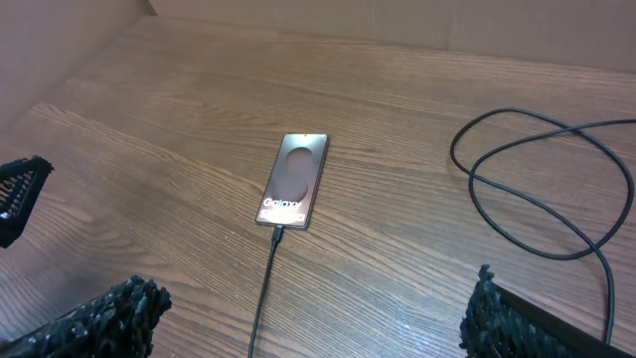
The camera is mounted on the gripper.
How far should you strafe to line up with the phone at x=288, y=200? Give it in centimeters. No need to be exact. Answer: left 4 centimetres
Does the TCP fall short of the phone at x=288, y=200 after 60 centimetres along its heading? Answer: no
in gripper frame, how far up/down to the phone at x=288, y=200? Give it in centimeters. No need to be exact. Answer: down 15 centimetres
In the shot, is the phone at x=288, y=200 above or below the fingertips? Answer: above
